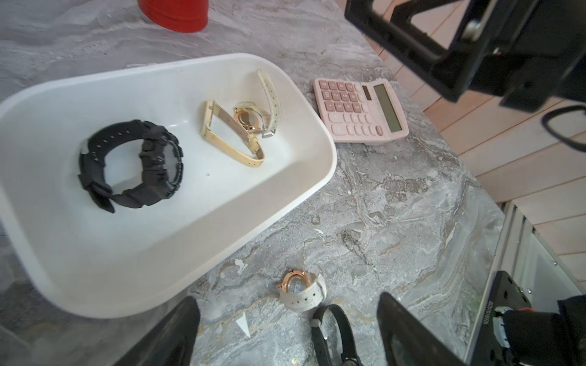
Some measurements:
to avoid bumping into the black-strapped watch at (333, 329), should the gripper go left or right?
Left

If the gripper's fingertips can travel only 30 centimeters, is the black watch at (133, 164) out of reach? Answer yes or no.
No

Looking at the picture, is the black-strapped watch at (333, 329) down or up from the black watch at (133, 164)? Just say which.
Down

